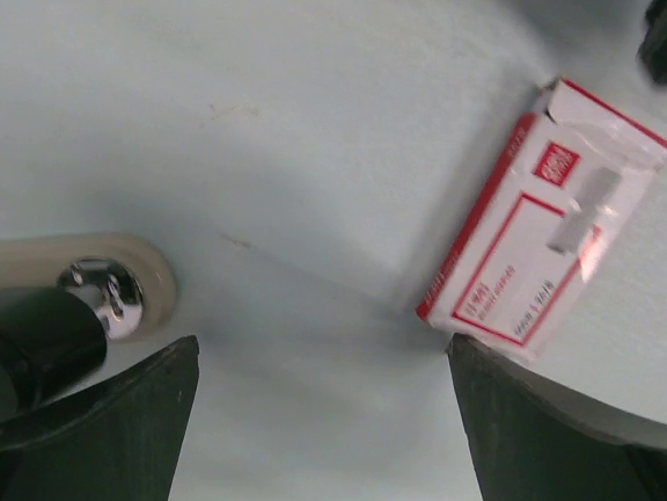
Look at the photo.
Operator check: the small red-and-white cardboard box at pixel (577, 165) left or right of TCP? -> I'd say right.
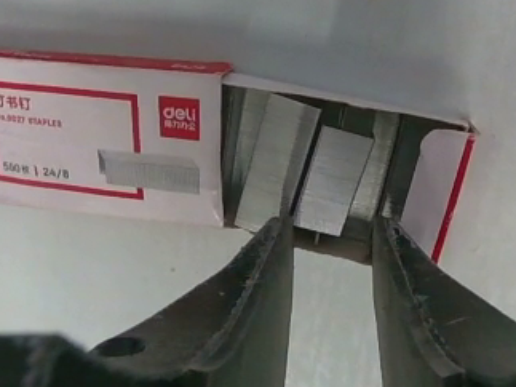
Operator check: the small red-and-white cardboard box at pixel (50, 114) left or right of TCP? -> I'd say left.
